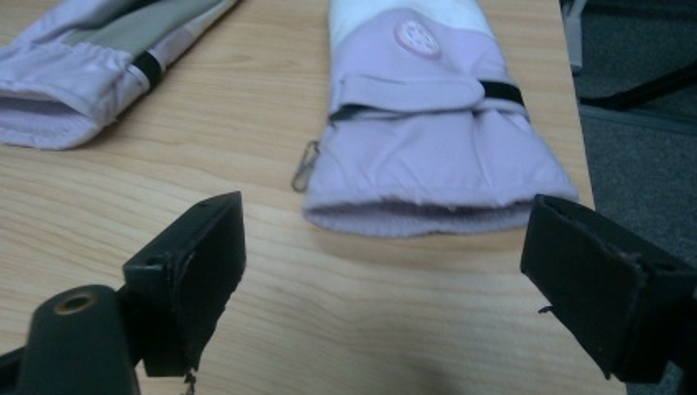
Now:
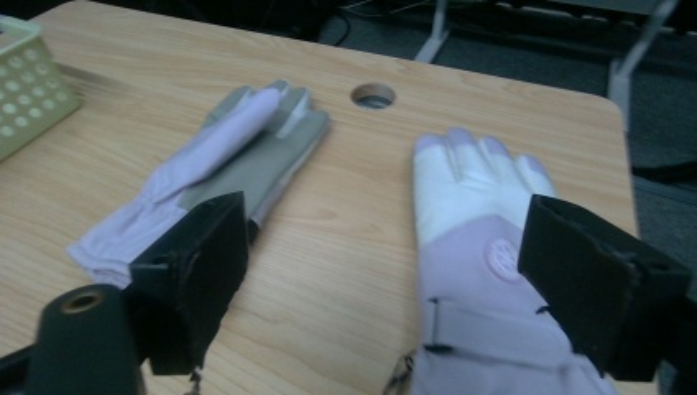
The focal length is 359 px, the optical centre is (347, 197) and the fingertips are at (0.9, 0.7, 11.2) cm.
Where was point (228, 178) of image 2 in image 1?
[123, 20]
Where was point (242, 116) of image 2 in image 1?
out of view
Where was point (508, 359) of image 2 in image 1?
[419, 108]
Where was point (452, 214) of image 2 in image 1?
[364, 13]
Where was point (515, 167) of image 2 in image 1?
out of view
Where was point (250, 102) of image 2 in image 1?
out of view
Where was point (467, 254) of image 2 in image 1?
[378, 39]
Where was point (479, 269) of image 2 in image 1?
[390, 47]
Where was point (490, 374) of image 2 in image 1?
[400, 126]
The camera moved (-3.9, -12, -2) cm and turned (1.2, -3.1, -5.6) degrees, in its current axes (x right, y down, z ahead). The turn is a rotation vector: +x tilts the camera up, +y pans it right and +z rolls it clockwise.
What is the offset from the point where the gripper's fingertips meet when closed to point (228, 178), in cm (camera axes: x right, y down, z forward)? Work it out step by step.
In image 1: (123, 20)
Lens distortion: small
With the camera's turn undone = (123, 20) rotated by (-1.2, 3.1, 5.6) degrees = (168, 15)
Shift in y = 15 − 178 = -163 px
Pixels from centre = 15 − 197 = -182 px
Depth = (focal length × move down − pixels from centre × move ahead) / shift = (359 × (-12) − (-182) × (-2)) / (-163) = (-4308 − 364) / (-163) = -4672 / (-163) = 28.7 cm
Right of the camera = (x − centre x) × depth / focal length = (228 − 347) × 28.7 / 359 = -9.5 cm
Down from the camera = (y − centre y) × depth / focal length = (178 − 197) × 28.7 / 359 = -1.5 cm
Offset = (right, down, depth) − fingertips = (-9.5, -1.5, 28.7) − (0.9, 0.7, 11.2) = (-10.4, -2.2, 17.5) cm
If I closed now, would that point be between the fingertips? no
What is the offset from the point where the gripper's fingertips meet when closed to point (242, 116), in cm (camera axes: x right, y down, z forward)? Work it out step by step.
In image 1: out of view, so can't triangulate
Estimated depth ≈ 28.9 cm
Right of the camera = (x − centre x) × depth / focal length = (242 − 347) × 28.9 / 359 = -8.5 cm
Down from the camera = (y − centre y) × depth / focal length = (116 − 197) × 28.9 / 359 = -6.5 cm
Offset = (right, down, depth) − fingertips = (-8.5, -6.5, 28.9) − (0.9, 0.7, 11.2) = (-9.4, -7.2, 17.7) cm
If I closed now, would that point be between the fingertips? no
